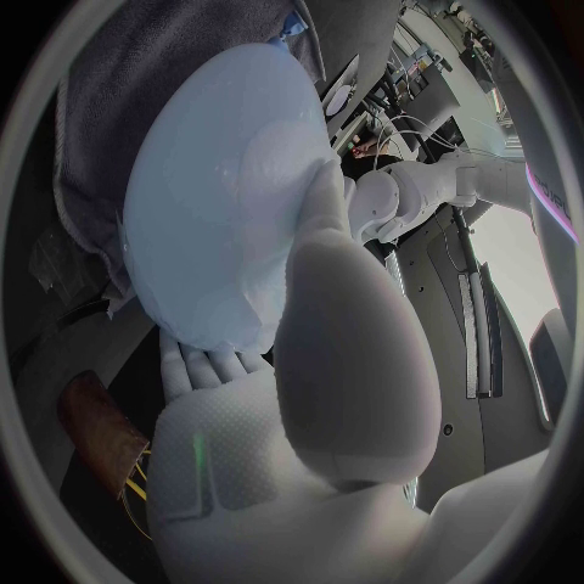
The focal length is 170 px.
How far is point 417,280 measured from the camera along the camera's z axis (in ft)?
5.87
